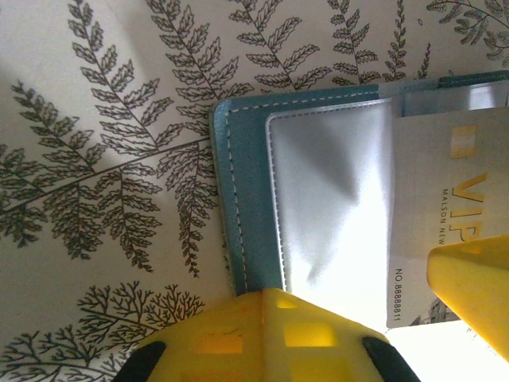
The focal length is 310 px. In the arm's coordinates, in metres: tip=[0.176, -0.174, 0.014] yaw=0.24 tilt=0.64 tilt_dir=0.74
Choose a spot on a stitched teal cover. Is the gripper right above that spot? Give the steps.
Stitched teal cover: at (237, 118)
Where the gripper would land: (256, 299)
Offset right in the image: about -0.008 m
Offset up in the image: about 0.055 m
Image right, in the arm's axes = (cos(yaw), sin(yaw)) = (cos(0.24), sin(0.24)) = (0.971, 0.238)
Image up, in the arm's axes = (-sin(yaw), cos(yaw)) = (-0.238, 0.971)
Move = offset right * image right + offset up * image up = -0.008 * (0.971, 0.238) + 0.055 * (-0.238, 0.971) = (-0.021, 0.052) m
Target = tip + move = (0.176, -0.174) + (-0.021, 0.052) = (0.155, -0.122) m
Length of the move = sqrt((-0.021)^2 + 0.052^2) = 0.056 m
Lined up (within 0.02 m)? 0.056 >= 0.02, so no
